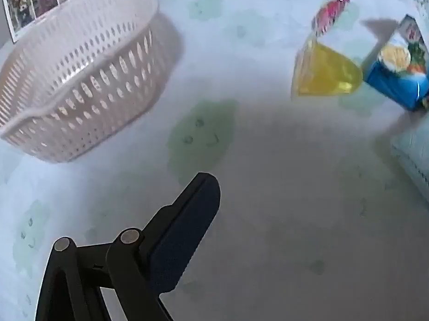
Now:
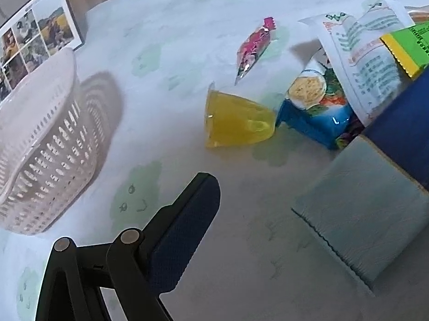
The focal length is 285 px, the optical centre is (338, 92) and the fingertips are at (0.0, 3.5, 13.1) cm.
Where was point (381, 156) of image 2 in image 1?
out of view
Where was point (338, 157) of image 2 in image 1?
out of view
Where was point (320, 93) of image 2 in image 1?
[406, 61]
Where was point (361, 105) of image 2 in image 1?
out of view
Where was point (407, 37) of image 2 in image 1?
out of view
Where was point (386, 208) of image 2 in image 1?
out of view
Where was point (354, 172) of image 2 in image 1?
out of view
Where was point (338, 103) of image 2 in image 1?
[421, 72]
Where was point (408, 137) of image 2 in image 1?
out of view
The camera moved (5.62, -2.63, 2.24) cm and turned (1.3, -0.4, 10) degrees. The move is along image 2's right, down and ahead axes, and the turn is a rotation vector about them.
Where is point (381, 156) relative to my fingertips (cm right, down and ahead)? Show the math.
Match in image 1: out of view, so can't triangulate
Depth by eye ≈ 12.8 cm
Right of the camera = (x − centre x) × depth / focal length = (381 − 338) × 12.8 / 285 = 1.9 cm
Down from the camera = (y − centre y) × depth / focal length = (156 − 92) × 12.8 / 285 = 2.9 cm
From the fingertips = (right, down, depth) − fingertips = (1.9, 2.9, 12.8) − (0.0, 3.5, 13.1) = (1.9, -0.6, -0.3) cm
Between the fingers? yes
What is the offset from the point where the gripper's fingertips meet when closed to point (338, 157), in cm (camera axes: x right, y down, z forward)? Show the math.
Match in image 1: out of view, so can't triangulate
Depth by eye ≈ 12.8 cm
Right of the camera = (x − centre x) × depth / focal length = (338 − 338) × 12.8 / 285 = 0.0 cm
Down from the camera = (y − centre y) × depth / focal length = (157 − 92) × 12.8 / 285 = 2.9 cm
From the fingertips = (right, down, depth) − fingertips = (0.0, 2.9, 12.8) − (0.0, 3.5, 13.1) = (0.0, -0.6, -0.3) cm
Between the fingers? yes
